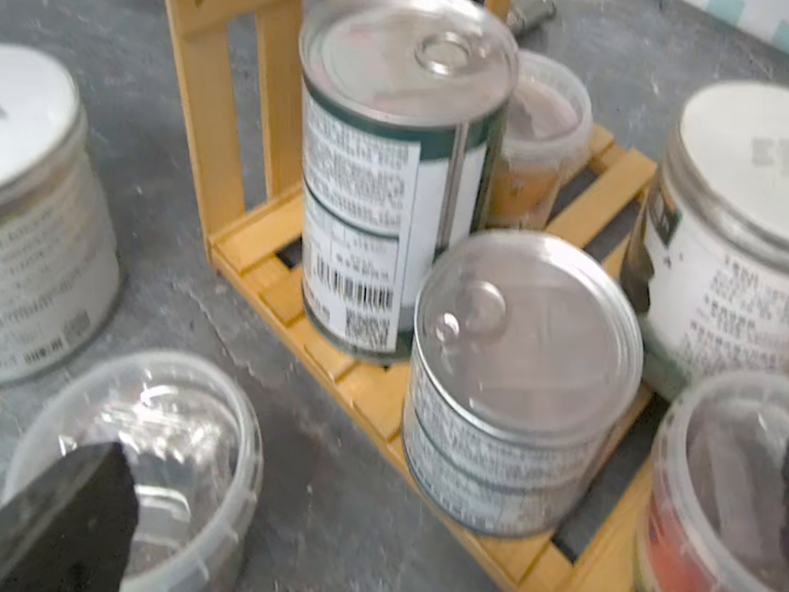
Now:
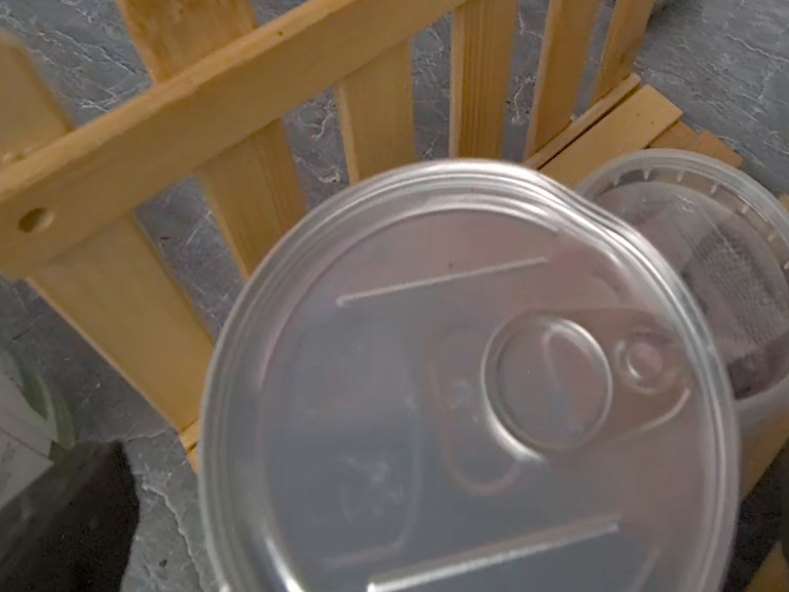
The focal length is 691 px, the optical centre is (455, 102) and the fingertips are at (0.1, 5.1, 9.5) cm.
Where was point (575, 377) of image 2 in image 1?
[455, 50]
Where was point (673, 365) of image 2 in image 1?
[496, 48]
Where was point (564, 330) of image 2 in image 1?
[451, 38]
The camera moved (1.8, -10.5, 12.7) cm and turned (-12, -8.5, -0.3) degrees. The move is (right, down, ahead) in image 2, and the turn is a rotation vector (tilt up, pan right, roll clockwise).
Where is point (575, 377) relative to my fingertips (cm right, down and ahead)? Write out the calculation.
In image 1: (455, 50)
Lens distortion: small
Corrected for the turn = (455, 50) rotated by (12, 8.5, 0.3) degrees = (561, -102)
Shift in y = -102 - 377 = -479 px
Pixels from centre = -102 - 102 = -204 px
Depth = (focal length × move down - pixels from centre × move ahead) / shift = (691 × (-10.5) - (-204) × 12.7) / (-479) = (-7255.5 - (-2590.8)) / (-479) = -4664.7 / (-479) = 9.7 cm
Right of the camera ≈ 1.7 cm
Down from the camera ≈ 3.6 cm
Offset = (right, down, depth) - fingertips = (1.7, 3.6, 9.7) - (0.1, 5.1, 9.5) = (1.6, -1.5, 0.2) cm
Is that point where the fingertips would close? maybe
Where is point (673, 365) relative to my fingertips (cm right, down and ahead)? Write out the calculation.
In image 1: (496, 48)
Lens distortion: small
Corrected for the turn = (496, 48) rotated by (12, 8.5, 0.3) degrees = (605, -105)
Shift in y = -105 - 365 = -470 px
Pixels from centre = -105 - 102 = -207 px
Depth = (focal length × move down - pixels from centre × move ahead) / shift = (691 × (-10.5) - (-207) × 12.7) / (-470) = (-7255.5 - (-2628.9)) / (-470) = -4626.6 / (-470) = 9.8 cm
Right of the camera ≈ 3.1 cm
Down from the camera ≈ 3.5 cm
Offset = (right, down, depth) - fingertips = (3.1, 3.5, 9.8) - (0.1, 5.1, 9.5) = (3.0, -1.6, 0.3) cm
Is that point where the fingertips would close? maybe
